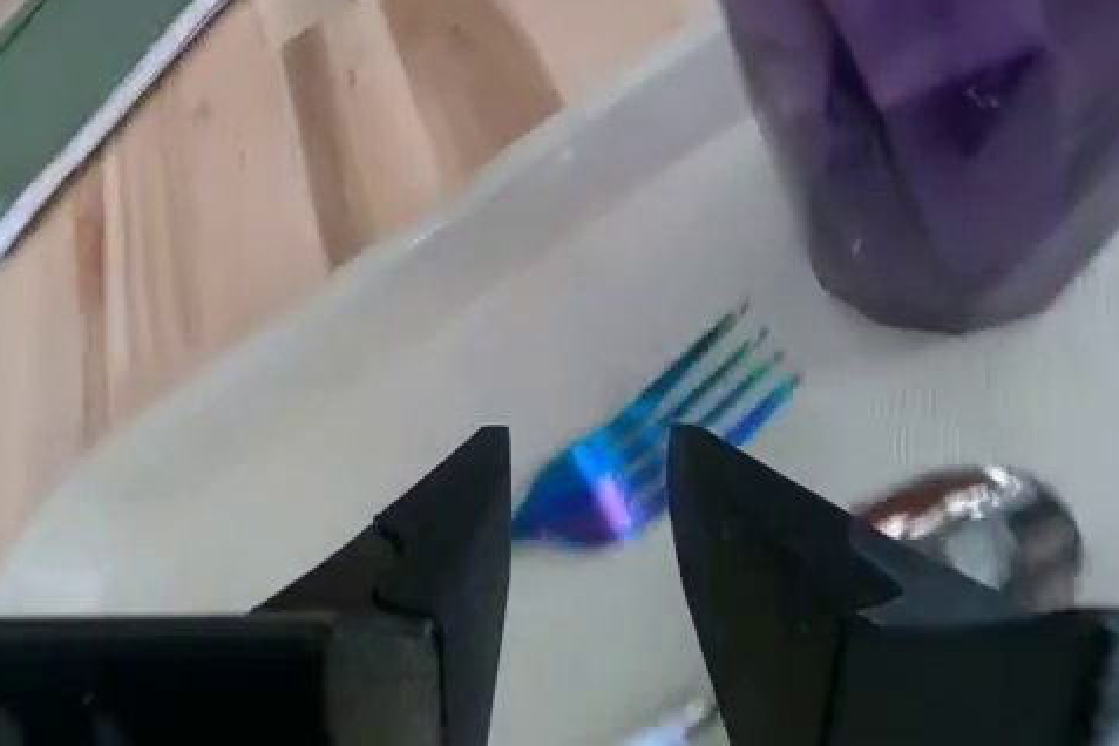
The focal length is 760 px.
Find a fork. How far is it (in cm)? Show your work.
Location: (597, 496)
Endpoints: (542, 540), (771, 350)
Size in the image = √((771 - 542)² + (540 - 350)²) = 298 px
True size ≈ 6.8 cm
Depth = focal length · true size / size in the image = 760 · 6.8 / 298 = 17.3 cm
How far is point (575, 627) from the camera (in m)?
0.163
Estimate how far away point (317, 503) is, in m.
0.201
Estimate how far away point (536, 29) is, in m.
0.249
